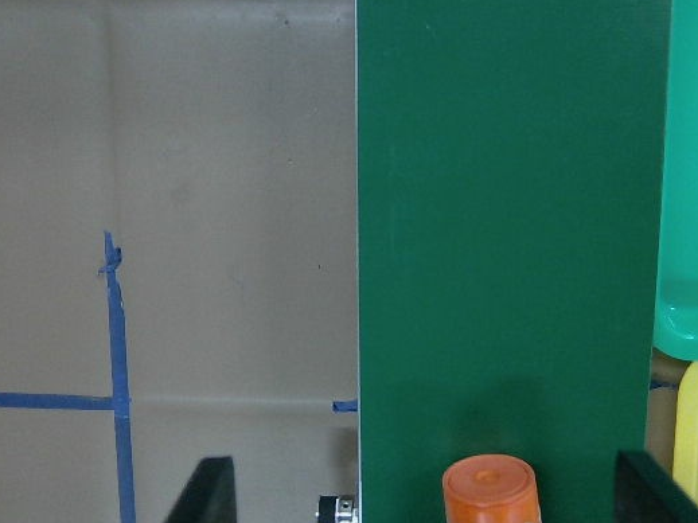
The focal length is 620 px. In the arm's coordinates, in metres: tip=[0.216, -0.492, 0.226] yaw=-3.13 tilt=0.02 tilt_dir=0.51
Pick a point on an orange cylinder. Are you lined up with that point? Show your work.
Orange cylinder: pixel (490, 488)
Spot straight below the gripper: (406, 328)
Offset right in the picture ≈ 0.037 m
Offset up in the picture ≈ -0.067 m
Picture right, in the arm's axes = (cos(yaw), sin(yaw)) = (cos(-3.13), sin(-3.13)) = (-1.000, -0.012)
Picture up, in the arm's axes = (-sin(yaw), cos(yaw)) = (0.012, -1.000)
Move = offset right * picture right + offset up * picture up = 0.037 * (-1.000, -0.012) + (-0.067) * (0.012, -1.000) = (-0.038, 0.067) m
New position = tip + move = (0.216, -0.492) + (-0.038, 0.067) = (0.178, -0.425) m
Distance to move = sqrt((-0.038)^2 + 0.067^2) = 0.077 m
Lined up (within 0.02 m)? 0.077 >= 0.02, so no
